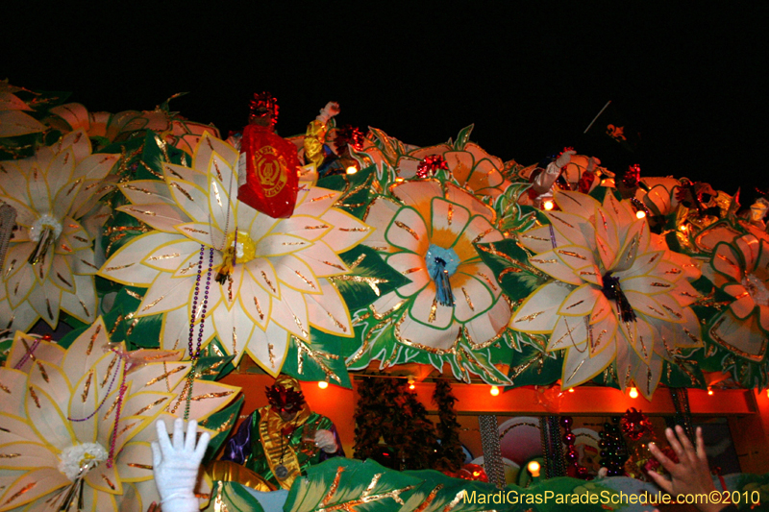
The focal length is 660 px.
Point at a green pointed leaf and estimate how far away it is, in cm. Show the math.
Position in the image: (366, 278)
Edge pixels: (332, 281), (399, 272)
Span in pixels = sqrt((399 - 332)**2 + (281 - 272)**2) = 68 px
Physical span ~ 32.7 cm
Depth = focal length * physical span / span in pixels = 660 * 32.7 / 68 = 317.4 cm
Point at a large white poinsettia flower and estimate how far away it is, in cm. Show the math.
Position in the image: (257, 252)
Edge pixels: (120, 207), (349, 313)
Span in pixels = sqrt((349 - 120)**2 + (313 - 207)**2) = 252 px
Physical span ~ 115.8 cm
Depth = focal length * physical span / span in pixels = 660 * 115.8 / 252 = 303.3 cm
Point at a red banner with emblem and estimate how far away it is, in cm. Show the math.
Position in the image: (267, 172)
Edge pixels: (259, 125), (277, 217)
Span in pixels = sqrt((277 - 259)**2 + (217 - 125)**2) = 94 px
Physical span ~ 41.2 cm
Depth = focal length * physical span / span in pixels = 660 * 41.2 / 94 = 289.3 cm
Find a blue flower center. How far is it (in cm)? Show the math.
Position in the image: (442, 272)
Edge pixels: (438, 246), (446, 304)
Span in pixels = sqrt((446 - 438)**2 + (304 - 246)**2) = 59 px
Physical span ~ 29.6 cm
Depth = focal length * physical span / span in pixels = 660 * 29.6 / 59 = 331.1 cm
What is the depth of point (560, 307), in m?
3.312
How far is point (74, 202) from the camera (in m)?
3.276
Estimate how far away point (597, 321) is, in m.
3.383
